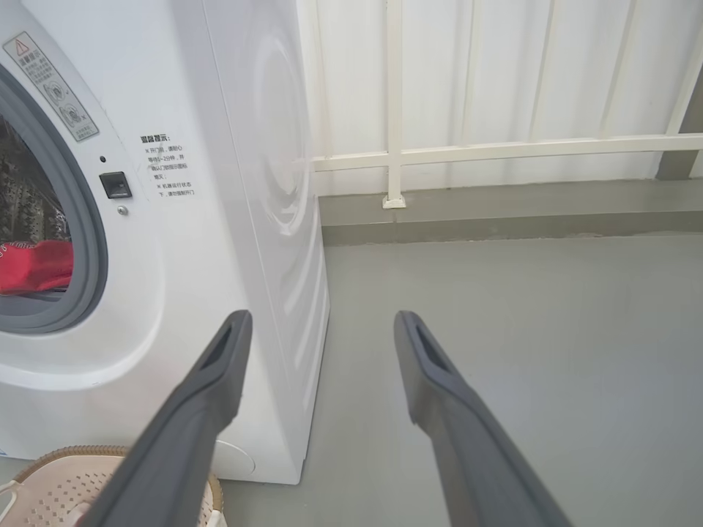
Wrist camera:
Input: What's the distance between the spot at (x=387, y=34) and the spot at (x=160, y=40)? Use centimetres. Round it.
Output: 81 cm
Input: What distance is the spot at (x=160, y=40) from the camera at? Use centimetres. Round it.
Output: 20 cm
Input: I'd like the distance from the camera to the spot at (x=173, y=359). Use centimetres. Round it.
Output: 35 cm
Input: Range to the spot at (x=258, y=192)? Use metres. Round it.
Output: 0.34 m
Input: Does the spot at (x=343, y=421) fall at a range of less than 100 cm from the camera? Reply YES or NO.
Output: YES
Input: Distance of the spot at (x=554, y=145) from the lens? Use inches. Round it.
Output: 41 in
